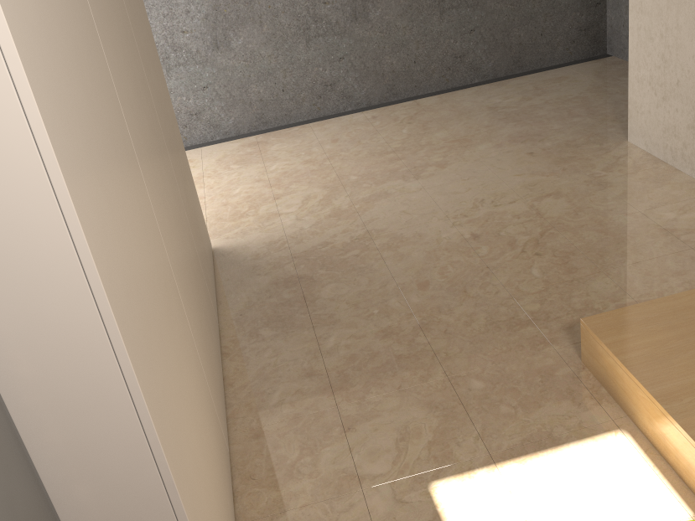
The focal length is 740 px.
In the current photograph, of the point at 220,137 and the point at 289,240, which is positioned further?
the point at 220,137

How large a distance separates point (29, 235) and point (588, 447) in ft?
5.62

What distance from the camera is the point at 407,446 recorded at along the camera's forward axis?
2.35 m

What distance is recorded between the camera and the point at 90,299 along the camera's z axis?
48.7 inches

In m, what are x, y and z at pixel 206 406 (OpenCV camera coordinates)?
(-0.41, 0.42, 2.16)

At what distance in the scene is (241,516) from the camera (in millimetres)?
2212

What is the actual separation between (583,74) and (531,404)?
365cm

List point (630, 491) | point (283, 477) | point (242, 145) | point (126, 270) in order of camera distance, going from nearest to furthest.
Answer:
point (126, 270) → point (630, 491) → point (283, 477) → point (242, 145)

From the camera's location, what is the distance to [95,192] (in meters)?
1.35

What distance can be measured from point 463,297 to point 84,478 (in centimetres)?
192

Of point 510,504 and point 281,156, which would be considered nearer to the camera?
point 510,504

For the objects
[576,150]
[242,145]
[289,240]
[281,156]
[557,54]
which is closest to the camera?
[289,240]

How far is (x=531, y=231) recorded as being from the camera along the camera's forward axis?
3.44 meters

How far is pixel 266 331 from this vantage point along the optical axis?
3.07 metres

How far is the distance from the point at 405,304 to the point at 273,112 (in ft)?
9.15

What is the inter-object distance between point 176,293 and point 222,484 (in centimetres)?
55

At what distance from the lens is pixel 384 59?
5.42 metres

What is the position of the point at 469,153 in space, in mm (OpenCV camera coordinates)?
(726, -635, 4395)

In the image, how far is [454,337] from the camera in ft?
9.24

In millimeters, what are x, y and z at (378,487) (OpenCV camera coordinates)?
(92, 672, 2223)

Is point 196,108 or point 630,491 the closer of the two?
point 630,491

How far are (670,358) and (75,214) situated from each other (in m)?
1.80

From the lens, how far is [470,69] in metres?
5.58
